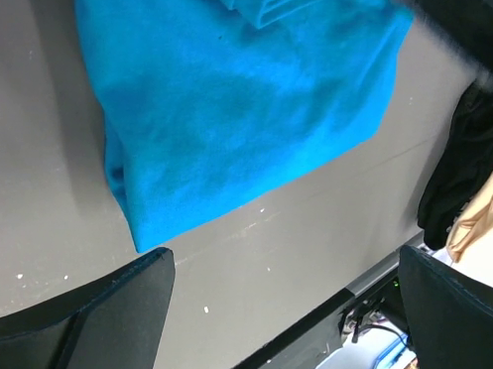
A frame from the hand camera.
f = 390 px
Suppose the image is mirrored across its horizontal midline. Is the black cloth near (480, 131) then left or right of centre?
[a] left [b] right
b

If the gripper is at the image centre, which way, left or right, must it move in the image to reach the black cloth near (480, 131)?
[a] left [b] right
b

